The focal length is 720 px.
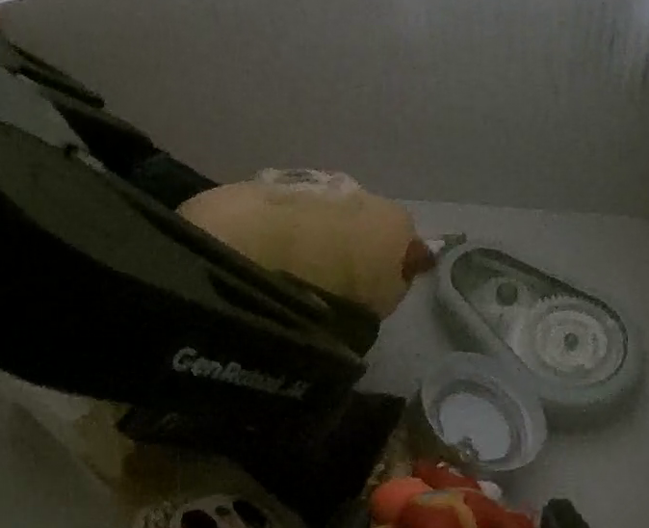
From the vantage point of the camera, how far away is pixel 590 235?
268 mm

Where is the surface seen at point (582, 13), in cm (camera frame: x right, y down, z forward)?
(7.9, -8.3, 21.0)

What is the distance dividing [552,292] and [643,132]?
6.8cm

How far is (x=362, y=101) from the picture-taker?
262 millimetres

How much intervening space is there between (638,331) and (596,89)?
0.085m

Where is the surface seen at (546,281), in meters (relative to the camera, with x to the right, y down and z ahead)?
(0.076, 0.005, 0.239)

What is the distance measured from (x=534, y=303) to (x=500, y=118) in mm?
69

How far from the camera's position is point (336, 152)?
285mm

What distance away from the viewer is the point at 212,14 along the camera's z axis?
0.808ft

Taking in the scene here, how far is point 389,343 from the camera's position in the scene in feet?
0.831

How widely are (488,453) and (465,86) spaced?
0.413 feet

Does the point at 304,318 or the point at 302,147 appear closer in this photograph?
the point at 304,318

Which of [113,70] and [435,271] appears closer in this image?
[435,271]

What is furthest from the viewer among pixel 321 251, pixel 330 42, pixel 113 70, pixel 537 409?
pixel 113 70

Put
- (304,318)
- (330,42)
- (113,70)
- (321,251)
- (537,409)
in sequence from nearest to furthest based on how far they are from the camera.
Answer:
(304,318), (321,251), (537,409), (330,42), (113,70)

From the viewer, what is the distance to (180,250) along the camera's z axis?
0.116 m

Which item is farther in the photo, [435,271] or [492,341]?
[435,271]

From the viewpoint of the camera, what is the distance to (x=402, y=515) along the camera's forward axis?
134 millimetres

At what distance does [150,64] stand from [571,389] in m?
0.195

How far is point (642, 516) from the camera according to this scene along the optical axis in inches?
7.70

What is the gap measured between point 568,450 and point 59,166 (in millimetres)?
177

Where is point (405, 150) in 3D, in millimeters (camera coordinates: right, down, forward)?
(30, -44, 275)

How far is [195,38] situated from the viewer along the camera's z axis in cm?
25.5
